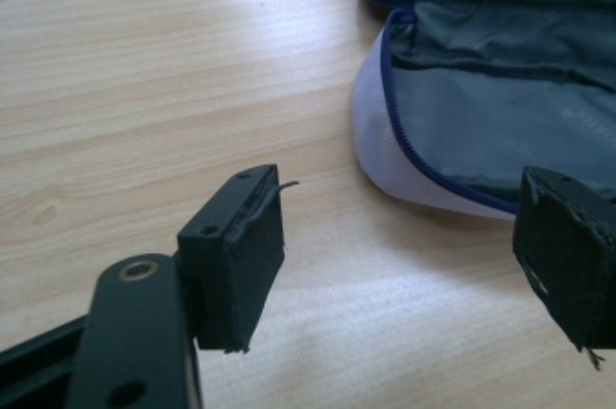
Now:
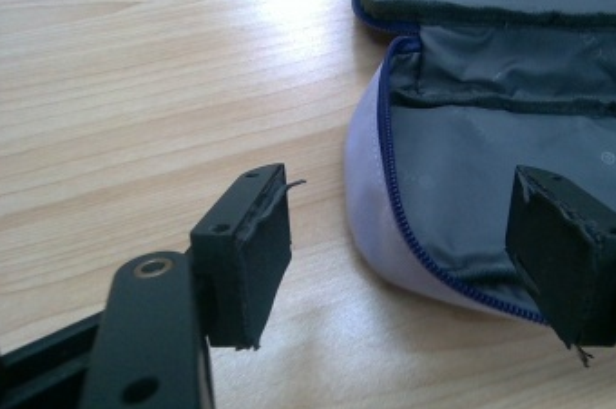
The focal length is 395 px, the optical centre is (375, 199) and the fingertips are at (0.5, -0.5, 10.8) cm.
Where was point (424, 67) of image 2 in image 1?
[417, 37]
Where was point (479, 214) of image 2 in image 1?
[461, 149]
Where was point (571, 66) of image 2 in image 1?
[539, 39]
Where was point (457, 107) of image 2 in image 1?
[444, 69]
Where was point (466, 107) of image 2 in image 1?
[452, 70]
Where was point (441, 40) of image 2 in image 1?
[431, 14]
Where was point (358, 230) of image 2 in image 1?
[365, 159]
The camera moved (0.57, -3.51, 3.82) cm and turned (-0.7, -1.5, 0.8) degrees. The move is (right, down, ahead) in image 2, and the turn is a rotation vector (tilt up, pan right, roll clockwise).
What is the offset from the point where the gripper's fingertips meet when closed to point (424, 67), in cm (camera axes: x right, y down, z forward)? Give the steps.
Same point in image 1: (417, 37)
Lens distortion: small
With the camera's turn undone = (417, 37) rotated by (0.7, 1.5, -0.8) degrees = (425, 30)
Disparity in y = 30 - 67 = -37 px
Pixels from centre = 30 - 199 = -169 px
Depth = (focal length * move down - pixels from centre * move ahead) / disparity = (395 * (-3.51) - (-169) * 3.82) / (-37) = (-1386.45 - (-645.58)) / (-37) = -740.87 / (-37) = 20.0 cm
Right of the camera = (x - centre x) * depth / focal length = (424 - 375) * 20.0 / 395 = 2.5 cm
Down from the camera = (y - centre y) * depth / focal length = (67 - 199) * 20.0 / 395 = -6.7 cm
From the fingertips = (right, down, depth) - fingertips = (2.5, -6.7, 20.0) - (0.5, -0.5, 10.8) = (2.0, -6.2, 9.2) cm
If I closed now, would that point be between the fingertips? no
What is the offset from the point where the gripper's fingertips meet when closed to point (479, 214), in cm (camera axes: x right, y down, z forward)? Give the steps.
Same point in image 1: (461, 149)
Lens distortion: small
With the camera's turn undone = (461, 149) rotated by (0.7, 1.5, -0.8) degrees = (471, 142)
Disparity in y = 142 - 214 = -72 px
Pixels from centre = 142 - 199 = -57 px
Depth = (focal length * move down - pixels from centre * move ahead) / disparity = (395 * (-3.51) - (-57) * 3.82) / (-72) = (-1386.45 - (-217.74)) / (-72) = -1168.71 / (-72) = 16.2 cm
Right of the camera = (x - centre x) * depth / focal length = (479 - 375) * 16.2 / 395 = 4.3 cm
Down from the camera = (y - centre y) * depth / focal length = (214 - 199) * 16.2 / 395 = 0.6 cm
From the fingertips = (right, down, depth) - fingertips = (4.3, 0.6, 16.2) - (0.5, -0.5, 10.8) = (3.8, 1.1, 5.4) cm
If I closed now, would that point be between the fingertips? no
